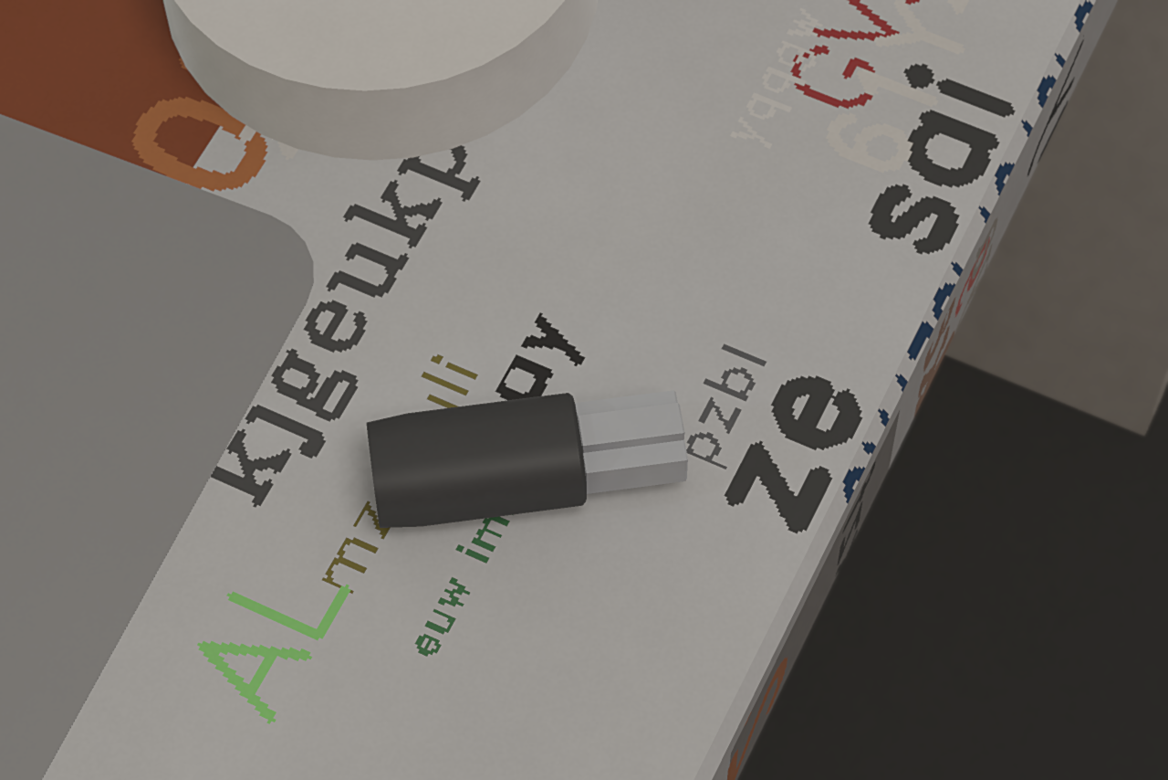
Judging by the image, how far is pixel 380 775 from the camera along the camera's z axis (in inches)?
16.08

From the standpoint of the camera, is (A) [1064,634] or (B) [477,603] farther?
(A) [1064,634]

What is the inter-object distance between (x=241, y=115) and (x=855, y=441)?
0.11m

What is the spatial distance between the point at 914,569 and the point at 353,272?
2.198 ft

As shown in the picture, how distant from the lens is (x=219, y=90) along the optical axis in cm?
45.8

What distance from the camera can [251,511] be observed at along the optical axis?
428 millimetres

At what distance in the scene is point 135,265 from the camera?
44.9cm

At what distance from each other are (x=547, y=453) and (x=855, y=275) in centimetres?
6.2

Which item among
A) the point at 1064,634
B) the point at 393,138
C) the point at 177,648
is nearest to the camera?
the point at 177,648

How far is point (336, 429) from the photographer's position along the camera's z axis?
43.5cm

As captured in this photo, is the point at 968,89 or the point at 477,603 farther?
the point at 968,89

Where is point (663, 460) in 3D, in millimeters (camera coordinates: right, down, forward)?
(11, 10, 420)

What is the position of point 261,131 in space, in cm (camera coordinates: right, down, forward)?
(-5.1, -4.1, 45.9)

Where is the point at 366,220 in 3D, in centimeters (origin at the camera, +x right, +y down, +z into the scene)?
(-3.4, -2.6, 45.2)

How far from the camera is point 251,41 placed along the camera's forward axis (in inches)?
17.54

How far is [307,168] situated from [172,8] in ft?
0.11

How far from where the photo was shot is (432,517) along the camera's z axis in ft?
1.38

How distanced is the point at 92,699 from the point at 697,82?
0.14 metres

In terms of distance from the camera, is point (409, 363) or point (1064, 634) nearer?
point (409, 363)

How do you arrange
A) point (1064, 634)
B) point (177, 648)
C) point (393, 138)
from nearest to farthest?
point (177, 648) → point (393, 138) → point (1064, 634)

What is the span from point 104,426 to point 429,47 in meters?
0.07

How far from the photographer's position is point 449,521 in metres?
0.42

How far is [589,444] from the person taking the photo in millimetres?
419
